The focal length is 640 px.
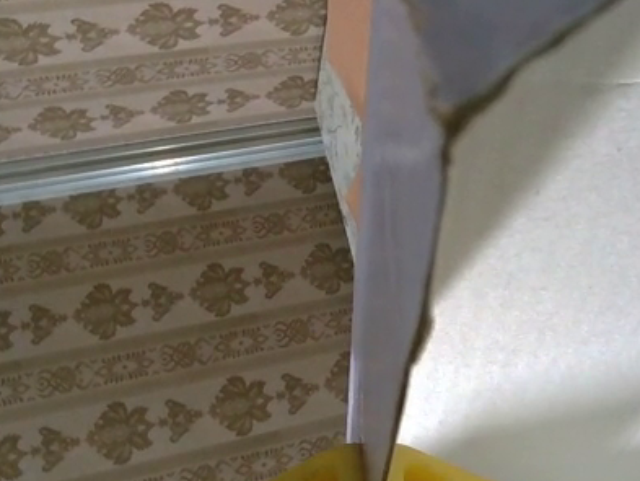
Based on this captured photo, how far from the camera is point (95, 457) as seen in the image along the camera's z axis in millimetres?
710

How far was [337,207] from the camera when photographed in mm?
819

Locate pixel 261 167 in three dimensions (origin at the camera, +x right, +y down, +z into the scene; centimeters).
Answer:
(-7.6, -9.7, 85.0)

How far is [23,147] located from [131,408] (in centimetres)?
33.1

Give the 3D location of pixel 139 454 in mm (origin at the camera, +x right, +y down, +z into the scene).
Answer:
(-199, 236, 714)

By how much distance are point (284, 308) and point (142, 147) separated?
0.27m

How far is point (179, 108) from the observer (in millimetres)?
767

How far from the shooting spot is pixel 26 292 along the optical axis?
768mm

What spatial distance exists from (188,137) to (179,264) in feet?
0.53

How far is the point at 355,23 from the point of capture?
1.559 ft

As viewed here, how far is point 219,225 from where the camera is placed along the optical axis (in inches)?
32.14

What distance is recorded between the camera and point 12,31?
1.969ft

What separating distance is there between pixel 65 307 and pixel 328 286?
0.31 metres

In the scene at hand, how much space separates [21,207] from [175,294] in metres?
0.22

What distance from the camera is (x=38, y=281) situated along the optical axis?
30.45 inches

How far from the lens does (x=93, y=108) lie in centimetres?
73.3

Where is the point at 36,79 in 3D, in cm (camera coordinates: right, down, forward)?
(-28.9, -16.5, 66.7)

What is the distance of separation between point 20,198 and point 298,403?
0.42m
